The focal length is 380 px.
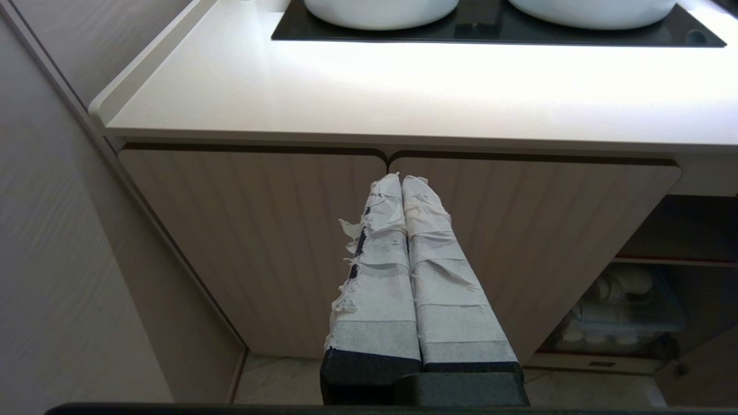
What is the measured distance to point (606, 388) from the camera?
3.818ft

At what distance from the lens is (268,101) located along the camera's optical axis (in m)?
0.574

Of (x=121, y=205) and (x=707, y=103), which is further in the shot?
(x=121, y=205)

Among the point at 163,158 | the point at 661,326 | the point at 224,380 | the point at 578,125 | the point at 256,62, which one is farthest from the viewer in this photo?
the point at 224,380

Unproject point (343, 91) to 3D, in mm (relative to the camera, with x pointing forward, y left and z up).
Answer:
(591, 39, 191)

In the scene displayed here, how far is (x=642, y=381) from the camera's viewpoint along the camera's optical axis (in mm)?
1169

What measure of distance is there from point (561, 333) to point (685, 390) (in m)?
0.333

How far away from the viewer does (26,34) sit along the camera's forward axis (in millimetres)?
478

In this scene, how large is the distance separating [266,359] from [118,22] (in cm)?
104.7

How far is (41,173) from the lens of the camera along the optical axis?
1.699 feet

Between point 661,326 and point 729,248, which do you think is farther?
point 661,326

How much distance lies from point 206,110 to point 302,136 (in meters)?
0.163

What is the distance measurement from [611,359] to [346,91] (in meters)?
1.151

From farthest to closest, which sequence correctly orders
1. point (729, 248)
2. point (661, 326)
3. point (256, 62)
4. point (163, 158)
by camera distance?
point (661, 326)
point (729, 248)
point (256, 62)
point (163, 158)

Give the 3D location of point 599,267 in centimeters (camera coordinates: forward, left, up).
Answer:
(70.6, -43.8, -10.5)

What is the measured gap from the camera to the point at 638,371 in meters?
1.167

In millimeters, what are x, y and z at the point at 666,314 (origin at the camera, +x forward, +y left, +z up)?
(1020, -822, -283)

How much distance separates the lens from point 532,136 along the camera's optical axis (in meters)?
0.507

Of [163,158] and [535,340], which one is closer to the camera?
[163,158]

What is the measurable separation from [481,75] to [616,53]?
0.257 metres

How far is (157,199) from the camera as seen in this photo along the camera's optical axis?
652 millimetres

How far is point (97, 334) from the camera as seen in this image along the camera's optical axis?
642mm

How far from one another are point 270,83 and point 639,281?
1.145 meters
